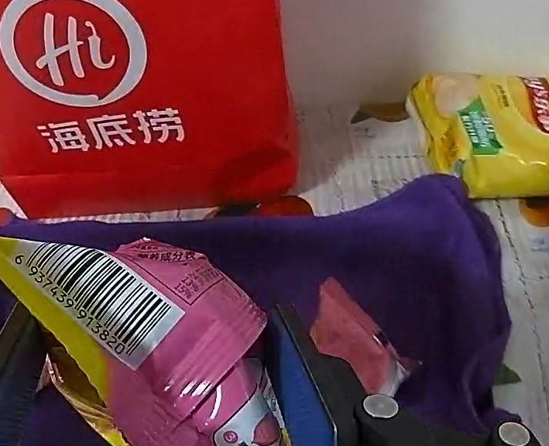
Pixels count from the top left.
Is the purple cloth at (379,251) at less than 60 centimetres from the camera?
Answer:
Yes.
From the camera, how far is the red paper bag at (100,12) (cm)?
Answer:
21.1 centimetres from the camera.
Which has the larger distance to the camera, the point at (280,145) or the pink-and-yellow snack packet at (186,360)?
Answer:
The point at (280,145) is more distant.
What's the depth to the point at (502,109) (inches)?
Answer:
Roughly 12.6 inches.
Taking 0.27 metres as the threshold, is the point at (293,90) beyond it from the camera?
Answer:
Yes.
